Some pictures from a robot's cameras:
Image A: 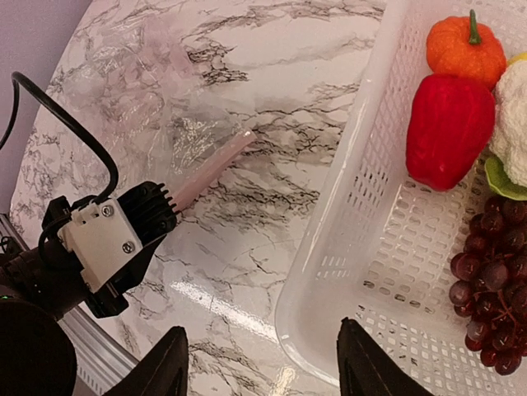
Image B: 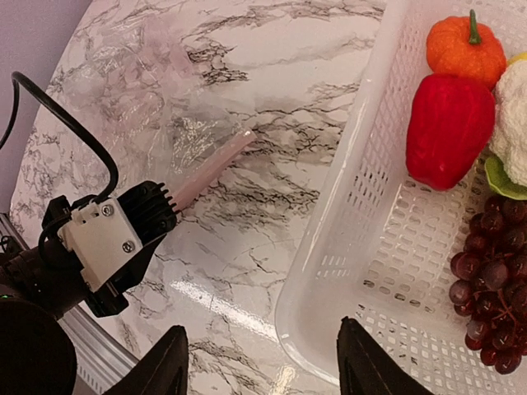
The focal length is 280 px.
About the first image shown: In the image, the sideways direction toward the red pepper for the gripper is right.
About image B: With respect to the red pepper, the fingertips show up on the left side of the frame.
